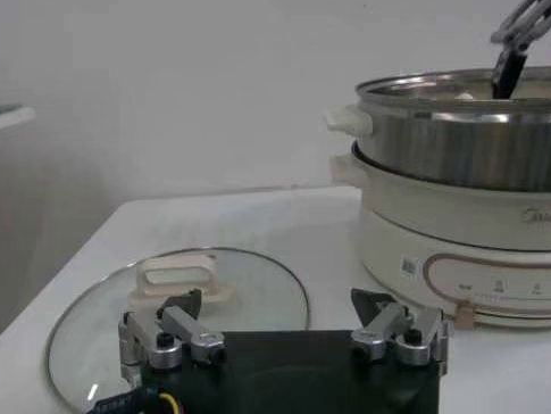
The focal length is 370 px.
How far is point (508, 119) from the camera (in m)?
0.283
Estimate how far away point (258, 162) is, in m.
0.745
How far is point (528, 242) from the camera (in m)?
0.315
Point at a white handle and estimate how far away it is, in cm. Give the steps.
Position in the image: (347, 119)
Edges: (325, 121), (372, 121)
Apparent size = 372 − 325 = 47 px
Real size ≈ 4.9 cm
Depth = focal length × real size ÷ apparent size = 370 × 4.9 ÷ 47 = 38.6 cm
